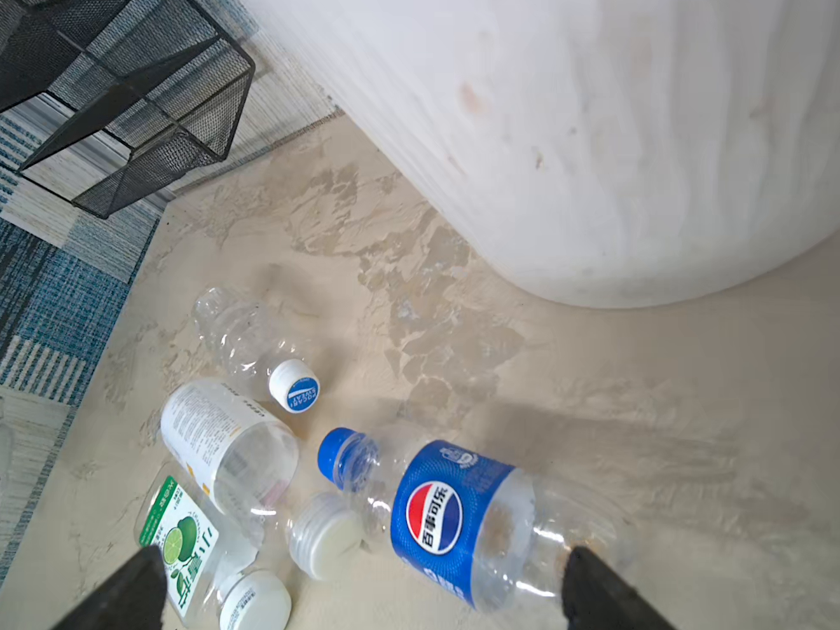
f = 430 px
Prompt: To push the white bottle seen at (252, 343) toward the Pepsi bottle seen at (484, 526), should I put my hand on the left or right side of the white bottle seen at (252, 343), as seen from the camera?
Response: left

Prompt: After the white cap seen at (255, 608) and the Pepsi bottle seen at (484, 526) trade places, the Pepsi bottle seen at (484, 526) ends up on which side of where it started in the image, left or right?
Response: left

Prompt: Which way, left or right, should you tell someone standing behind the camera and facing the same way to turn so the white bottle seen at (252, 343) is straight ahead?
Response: left

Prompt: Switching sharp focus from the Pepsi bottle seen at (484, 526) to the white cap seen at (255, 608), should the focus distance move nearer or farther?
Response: farther

